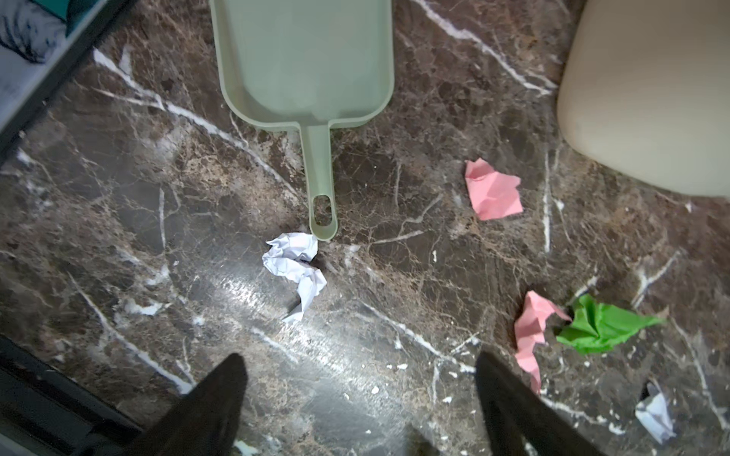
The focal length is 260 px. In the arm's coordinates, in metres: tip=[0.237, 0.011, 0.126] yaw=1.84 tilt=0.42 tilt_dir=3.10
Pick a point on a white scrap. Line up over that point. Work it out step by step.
White scrap: at (292, 249)
Spot straight below the gripper: (335, 276)
Offset right in the picture ≈ -0.032 m
Offset up in the picture ≈ 0.026 m
Picture right, in the arm's axes = (cos(yaw), sin(yaw)) = (cos(1.84), sin(1.84)) = (-0.266, 0.964)
Picture up, in the arm's axes = (-sin(yaw), cos(yaw)) = (-0.964, -0.266)
Move = offset right × picture right + offset up × picture up = -0.032 × (-0.266, 0.964) + 0.026 × (-0.964, -0.266) = (-0.017, -0.038) m
Target = tip + move = (0.237, 0.011) + (-0.017, -0.038) = (0.220, -0.027) m
Length of the move = √((-0.017)² + (-0.038)²) = 0.042 m
Already lined up (within 0.02 m)? 0.042 ≥ 0.02, so no
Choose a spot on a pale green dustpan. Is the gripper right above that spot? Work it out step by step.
Pale green dustpan: at (305, 54)
Spot straight below the gripper: (335, 276)
Offset right in the picture ≈ -0.022 m
Offset up in the picture ≈ 0.165 m
Picture right, in the arm's axes = (cos(yaw), sin(yaw)) = (cos(1.84), sin(1.84)) = (-0.266, 0.964)
Picture up, in the arm's axes = (-sin(yaw), cos(yaw)) = (-0.964, -0.266)
Move = offset right × picture right + offset up × picture up = -0.022 × (-0.266, 0.964) + 0.165 × (-0.964, -0.266) = (-0.153, -0.065) m
Target = tip + move = (0.237, 0.011) + (-0.153, -0.065) = (0.084, -0.054) m
Length of the move = √((-0.153)² + (-0.065)²) = 0.166 m
Lined up (within 0.02 m)? 0.166 ≥ 0.02, so no
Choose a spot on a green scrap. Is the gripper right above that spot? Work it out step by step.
Green scrap: at (604, 325)
Spot straight below the gripper: (335, 276)
Offset right in the picture ≈ 0.235 m
Offset up in the picture ≈ -0.044 m
Picture right, in the arm's axes = (cos(yaw), sin(yaw)) = (cos(1.84), sin(1.84)) = (-0.266, 0.964)
Picture up, in the arm's axes = (-sin(yaw), cos(yaw)) = (-0.964, -0.266)
Move = offset right × picture right + offset up × picture up = 0.235 × (-0.266, 0.964) + (-0.044) × (-0.964, -0.266) = (-0.020, 0.238) m
Target = tip + move = (0.237, 0.011) + (-0.020, 0.238) = (0.217, 0.249) m
Length of the move = √((-0.020)² + 0.238²) = 0.239 m
Lined up (within 0.02 m)? 0.239 ≥ 0.02, so no
